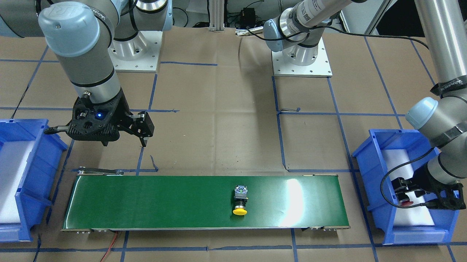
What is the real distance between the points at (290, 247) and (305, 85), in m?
0.63
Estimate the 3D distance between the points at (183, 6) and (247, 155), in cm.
198.4
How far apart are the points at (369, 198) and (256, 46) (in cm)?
76.1
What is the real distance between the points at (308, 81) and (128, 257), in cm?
91.0
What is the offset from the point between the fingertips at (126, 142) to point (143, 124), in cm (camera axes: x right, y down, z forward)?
6.9, -4.2, -7.2
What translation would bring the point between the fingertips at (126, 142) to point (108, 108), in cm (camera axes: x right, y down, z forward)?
3.4, -6.8, -15.3
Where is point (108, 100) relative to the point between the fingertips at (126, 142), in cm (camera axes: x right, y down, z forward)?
3.2, -8.4, -15.1
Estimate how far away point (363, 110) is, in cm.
100.7
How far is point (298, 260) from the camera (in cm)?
73.2
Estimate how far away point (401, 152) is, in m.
0.88
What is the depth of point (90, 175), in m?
0.75
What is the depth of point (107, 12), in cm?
44.4
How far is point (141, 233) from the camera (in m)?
0.74
